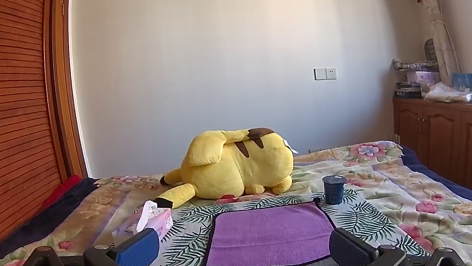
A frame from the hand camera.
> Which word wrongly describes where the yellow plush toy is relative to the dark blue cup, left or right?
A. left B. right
B
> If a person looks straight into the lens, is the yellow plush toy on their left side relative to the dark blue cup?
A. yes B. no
B
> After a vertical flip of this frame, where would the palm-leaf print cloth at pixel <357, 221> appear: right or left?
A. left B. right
B
